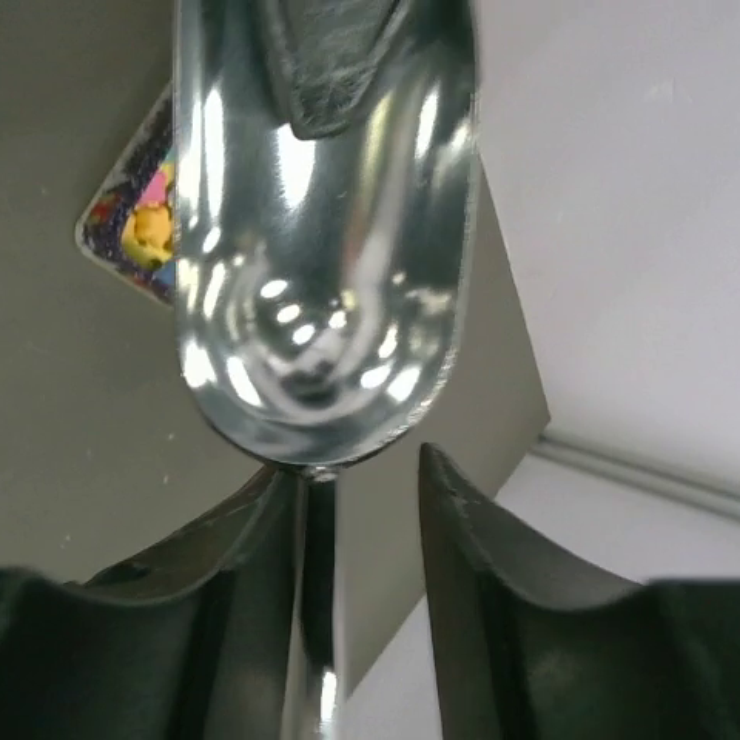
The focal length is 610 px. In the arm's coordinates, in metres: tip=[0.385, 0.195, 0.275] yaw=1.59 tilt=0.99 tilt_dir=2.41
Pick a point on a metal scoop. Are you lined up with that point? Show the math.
Metal scoop: pixel (327, 150)
Going straight down, the gripper lands at: (21, 339)
Gap right in the image ~ -0.020 m, ignoring height (the point only appears right of the landing spot because of the viewpoint)
Gap up in the image ~ 0.068 m
Image right, in the arm's axes = (cos(yaw), sin(yaw)) = (cos(1.59), sin(1.59)) = (-0.019, 1.000)
Image up, in the arm's axes = (-sin(yaw), cos(yaw)) = (-1.000, -0.019)
Move = gap right * image right + gap up * image up = -0.020 * (-0.019, 1.000) + 0.068 * (-1.000, -0.019) = (-0.068, -0.021) m
Target = tip + move = (0.385, 0.195) + (-0.068, -0.021) = (0.317, 0.174) m
Length of the move = sqrt((-0.068)**2 + (-0.021)**2) = 0.071 m
Lined up (within 0.02 m)? 0.071 >= 0.02, so no
